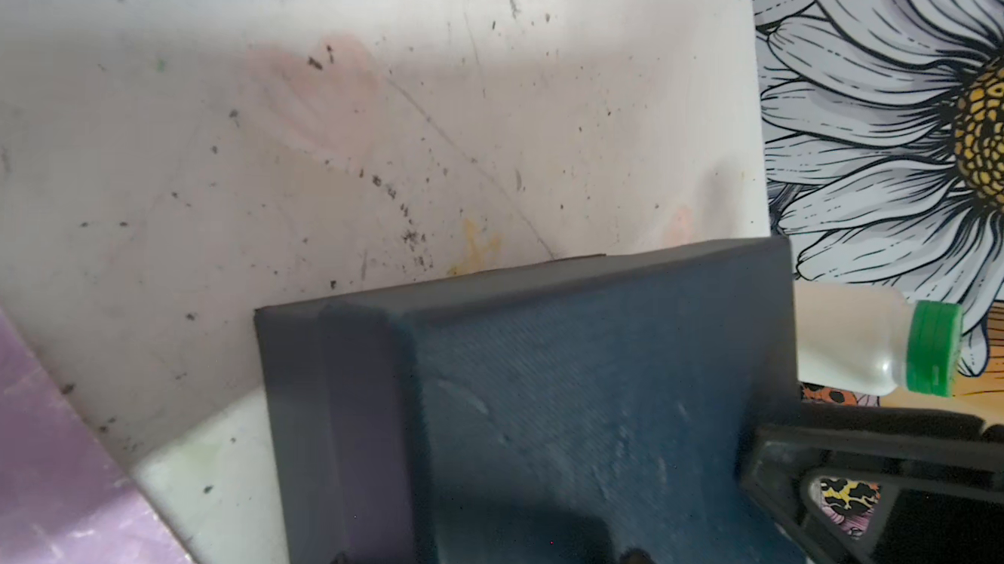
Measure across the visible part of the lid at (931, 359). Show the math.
True span ≈ 3.9 cm
Edges: (927, 393), (939, 302)
Span in the image = sqrt((939 - 927)^2 + (393 - 302)^2) = 92 px
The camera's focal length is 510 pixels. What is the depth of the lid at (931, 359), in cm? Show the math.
Depth = focal length * true span / span in the image = 510 * 3.9 / 92 = 21.6 cm
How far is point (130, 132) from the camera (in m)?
0.105
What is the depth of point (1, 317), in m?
0.094
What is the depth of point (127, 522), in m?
0.110
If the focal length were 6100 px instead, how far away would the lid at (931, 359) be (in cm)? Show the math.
Depth = focal length * true span / span in the image = 6100 * 3.9 / 92 = 258.6 cm
